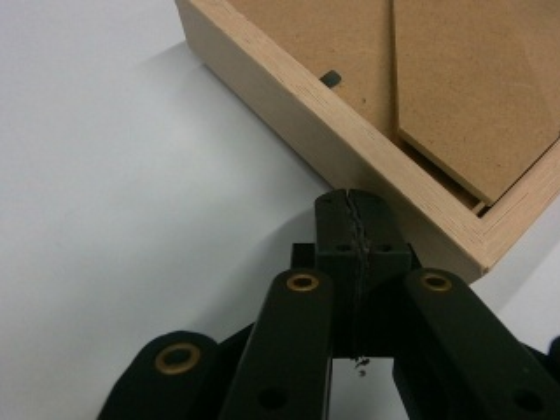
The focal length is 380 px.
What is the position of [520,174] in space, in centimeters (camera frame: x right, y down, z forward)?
(5.8, -0.9, 8.7)

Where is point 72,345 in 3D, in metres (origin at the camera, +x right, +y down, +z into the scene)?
(-0.055, 0.036, 0.105)

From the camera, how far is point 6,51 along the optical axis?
6.04 inches

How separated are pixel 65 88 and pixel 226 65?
65mm

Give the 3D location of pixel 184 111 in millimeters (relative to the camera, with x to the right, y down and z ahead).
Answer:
(-34, -35, 139)

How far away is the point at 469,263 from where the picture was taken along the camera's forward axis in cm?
7.9

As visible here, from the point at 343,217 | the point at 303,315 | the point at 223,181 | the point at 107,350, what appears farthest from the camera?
the point at 223,181

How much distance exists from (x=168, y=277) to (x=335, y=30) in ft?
0.309

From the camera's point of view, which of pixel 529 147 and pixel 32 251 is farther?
pixel 32 251

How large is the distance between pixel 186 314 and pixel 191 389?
0.061 metres

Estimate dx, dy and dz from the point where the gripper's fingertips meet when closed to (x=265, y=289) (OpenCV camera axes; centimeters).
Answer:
(-2.3, 2.1, 0.0)

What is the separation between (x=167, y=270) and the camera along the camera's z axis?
0.373 feet

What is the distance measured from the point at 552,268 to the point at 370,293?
7.8 centimetres

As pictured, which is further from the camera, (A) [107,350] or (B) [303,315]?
(A) [107,350]

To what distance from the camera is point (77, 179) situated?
12.8 cm

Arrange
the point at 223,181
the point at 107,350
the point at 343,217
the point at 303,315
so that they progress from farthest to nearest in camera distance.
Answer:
the point at 223,181
the point at 107,350
the point at 343,217
the point at 303,315

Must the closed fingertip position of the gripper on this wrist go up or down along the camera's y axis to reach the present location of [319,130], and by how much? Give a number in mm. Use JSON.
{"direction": "up", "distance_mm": 23}

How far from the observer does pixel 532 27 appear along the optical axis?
0.130m

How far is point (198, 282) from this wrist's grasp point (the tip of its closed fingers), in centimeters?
4.7

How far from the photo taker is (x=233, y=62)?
0.377 ft

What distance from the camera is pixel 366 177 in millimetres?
92

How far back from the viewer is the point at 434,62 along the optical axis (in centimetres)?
10.4

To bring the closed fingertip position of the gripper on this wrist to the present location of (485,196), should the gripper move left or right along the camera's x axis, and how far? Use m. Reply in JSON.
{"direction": "right", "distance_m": 0.029}

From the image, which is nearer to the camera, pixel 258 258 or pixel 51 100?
pixel 258 258

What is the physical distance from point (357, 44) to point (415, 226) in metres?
0.066

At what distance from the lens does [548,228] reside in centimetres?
11.6

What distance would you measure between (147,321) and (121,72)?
95 millimetres
